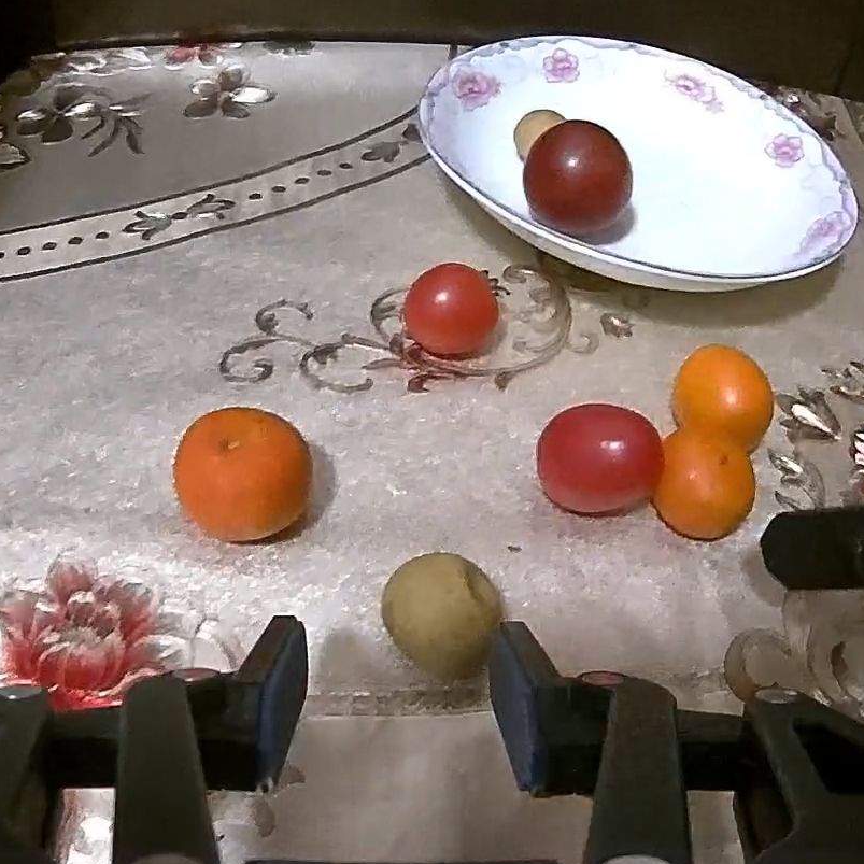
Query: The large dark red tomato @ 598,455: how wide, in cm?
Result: It's about 3.4 cm across.
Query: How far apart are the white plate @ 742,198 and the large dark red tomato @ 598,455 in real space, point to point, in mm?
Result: Roughly 179 mm in a straight line.
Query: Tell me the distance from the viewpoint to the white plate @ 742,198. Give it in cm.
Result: Depth: 30.6 cm.
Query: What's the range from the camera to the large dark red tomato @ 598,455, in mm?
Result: The large dark red tomato @ 598,455 sits about 200 mm away.
